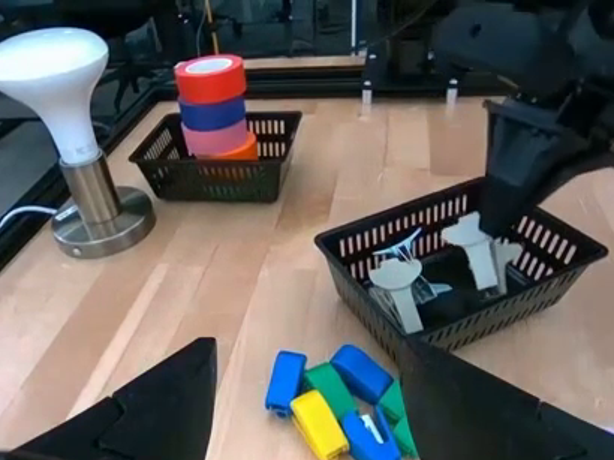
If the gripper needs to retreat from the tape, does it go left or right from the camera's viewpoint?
Right
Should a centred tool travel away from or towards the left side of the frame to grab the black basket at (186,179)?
Towards
